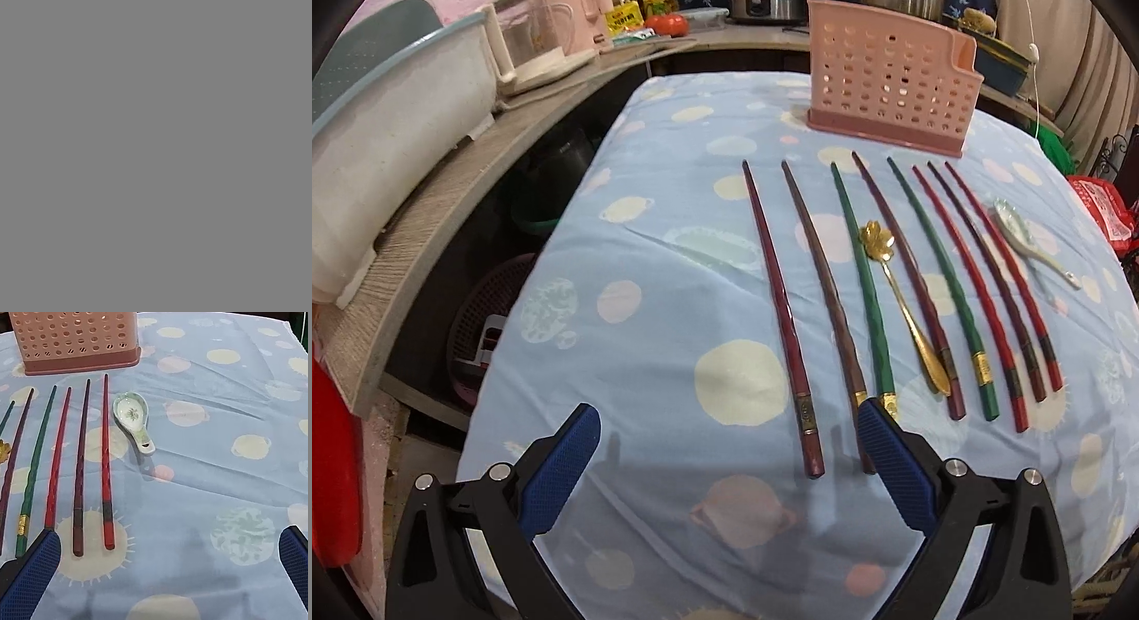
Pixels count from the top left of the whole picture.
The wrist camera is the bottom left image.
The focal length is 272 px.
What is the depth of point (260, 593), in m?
0.169
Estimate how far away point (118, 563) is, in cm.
18.5
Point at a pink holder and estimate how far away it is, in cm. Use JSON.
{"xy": [75, 322], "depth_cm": 31.6}
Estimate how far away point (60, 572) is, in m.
0.178
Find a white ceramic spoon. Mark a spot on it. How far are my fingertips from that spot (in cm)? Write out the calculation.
Where the fingertips would meet: pixel (173, 531), depth ≈ 12.9 cm
White ceramic spoon: pixel (132, 423), depth ≈ 28.5 cm
Ahead = object depth - fingertip depth = 28.5 - 12.9 = 15.6 cm
Right of the fingertips ≈ -4.2 cm
Down from the fingertips ≈ -7.2 cm
Distance = √(ahead² + right² + down²) = √(15.6² + (-4.2)² + (-7.2)²) = 17.7 cm
